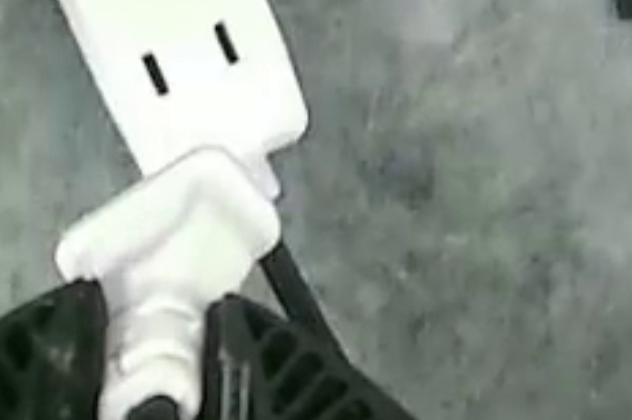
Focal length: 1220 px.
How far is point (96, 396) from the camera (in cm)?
12.7
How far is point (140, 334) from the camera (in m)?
0.135
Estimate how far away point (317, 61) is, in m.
0.216
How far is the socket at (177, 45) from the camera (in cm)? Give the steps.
Actual size ≈ 2.9 cm
Opposite edges: (98, 82), (269, 4)
Size in pixels = √((269 - 98)² + (82 - 4)²) = 188 px
Depth = focal length × actual size / size in pixels = 1220 × 2.9 / 188 = 18.8 cm
